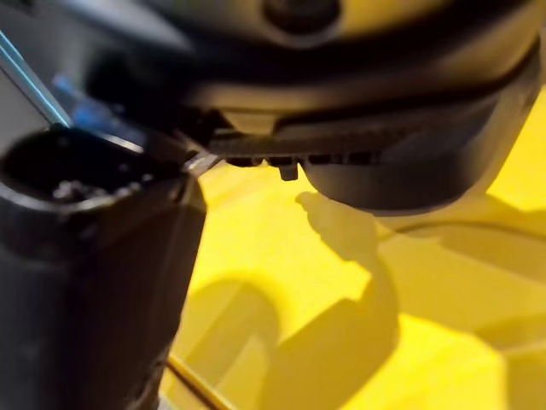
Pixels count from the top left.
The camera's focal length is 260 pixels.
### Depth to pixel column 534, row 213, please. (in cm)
12.2 centimeters

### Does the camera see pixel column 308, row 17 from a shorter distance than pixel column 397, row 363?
yes

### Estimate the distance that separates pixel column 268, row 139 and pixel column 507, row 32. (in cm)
5.0 centimeters

